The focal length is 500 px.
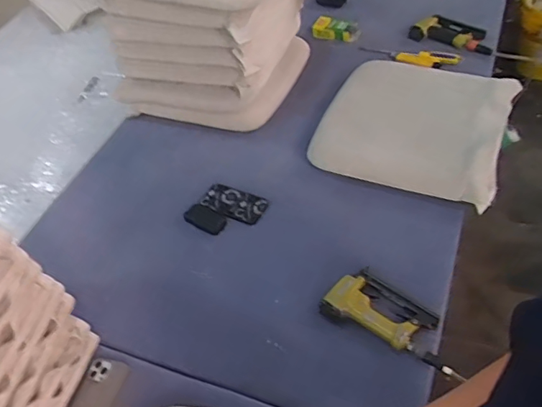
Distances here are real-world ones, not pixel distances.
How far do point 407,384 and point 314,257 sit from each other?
1.253 ft

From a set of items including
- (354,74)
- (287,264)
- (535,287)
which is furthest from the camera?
(535,287)

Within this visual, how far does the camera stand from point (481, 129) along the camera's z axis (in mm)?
1246

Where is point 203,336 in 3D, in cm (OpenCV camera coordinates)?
(-14.2, 27.7, 105.4)

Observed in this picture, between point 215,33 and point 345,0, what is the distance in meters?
1.005

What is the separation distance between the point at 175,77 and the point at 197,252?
0.524 meters

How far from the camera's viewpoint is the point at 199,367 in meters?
1.009

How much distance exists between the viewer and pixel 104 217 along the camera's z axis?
1.332m

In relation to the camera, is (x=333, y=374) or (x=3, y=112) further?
(x=3, y=112)

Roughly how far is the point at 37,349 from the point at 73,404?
6.97 inches

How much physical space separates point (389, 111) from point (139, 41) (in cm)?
69.4

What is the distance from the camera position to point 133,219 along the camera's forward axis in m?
1.341

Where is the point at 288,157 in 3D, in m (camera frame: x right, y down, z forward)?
(0.048, -0.124, 1.368)

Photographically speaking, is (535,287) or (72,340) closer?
(72,340)

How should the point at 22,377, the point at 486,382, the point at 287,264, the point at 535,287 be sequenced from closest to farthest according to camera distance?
the point at 486,382 < the point at 22,377 < the point at 287,264 < the point at 535,287

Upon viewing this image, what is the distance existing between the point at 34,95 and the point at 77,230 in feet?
3.539

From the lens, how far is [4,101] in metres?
2.081

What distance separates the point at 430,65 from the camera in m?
1.566

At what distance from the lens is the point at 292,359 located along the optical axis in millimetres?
994

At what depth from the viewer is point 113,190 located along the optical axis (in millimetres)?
1365

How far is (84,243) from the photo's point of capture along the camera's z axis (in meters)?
1.296

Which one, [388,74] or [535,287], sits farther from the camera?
[535,287]

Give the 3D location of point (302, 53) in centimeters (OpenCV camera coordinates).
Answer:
(10.3, -48.3, 162.6)
